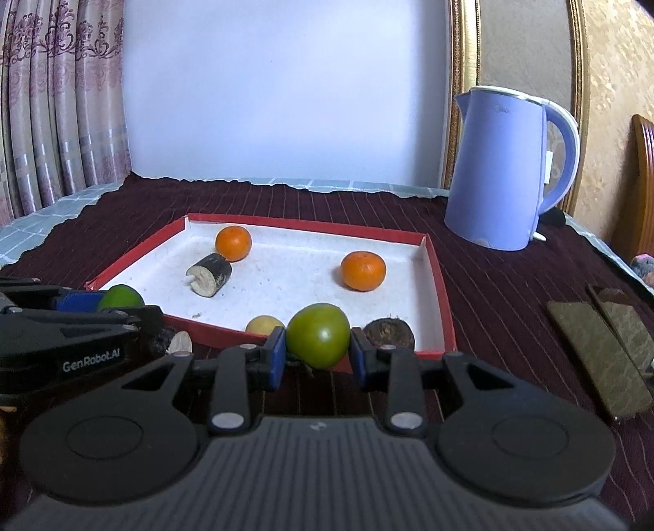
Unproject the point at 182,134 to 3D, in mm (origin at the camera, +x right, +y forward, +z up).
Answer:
(-500, 973, 464)

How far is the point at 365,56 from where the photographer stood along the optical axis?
71.7cm

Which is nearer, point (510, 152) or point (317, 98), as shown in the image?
point (510, 152)

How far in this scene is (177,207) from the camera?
0.519 m

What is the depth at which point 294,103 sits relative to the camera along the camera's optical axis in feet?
2.751

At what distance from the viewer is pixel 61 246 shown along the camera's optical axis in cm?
38.0

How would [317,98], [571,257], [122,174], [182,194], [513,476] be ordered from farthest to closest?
1. [122,174]
2. [317,98]
3. [182,194]
4. [571,257]
5. [513,476]

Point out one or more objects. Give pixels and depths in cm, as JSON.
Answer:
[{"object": "whole green fruit", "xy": [319, 332], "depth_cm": 12.7}, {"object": "table", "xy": [511, 286], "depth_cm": 30.5}]

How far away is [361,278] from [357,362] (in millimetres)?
178

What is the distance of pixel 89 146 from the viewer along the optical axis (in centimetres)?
90.0

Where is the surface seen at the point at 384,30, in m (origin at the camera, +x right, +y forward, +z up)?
(0.185, 0.664, 0.649)

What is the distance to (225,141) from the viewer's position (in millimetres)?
950

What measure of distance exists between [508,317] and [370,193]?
0.373 m

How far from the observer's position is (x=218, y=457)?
45mm

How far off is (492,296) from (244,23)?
1.009 meters

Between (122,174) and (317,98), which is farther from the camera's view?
(122,174)

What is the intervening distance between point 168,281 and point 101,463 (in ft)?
0.983

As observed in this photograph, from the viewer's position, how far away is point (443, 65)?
2.191ft
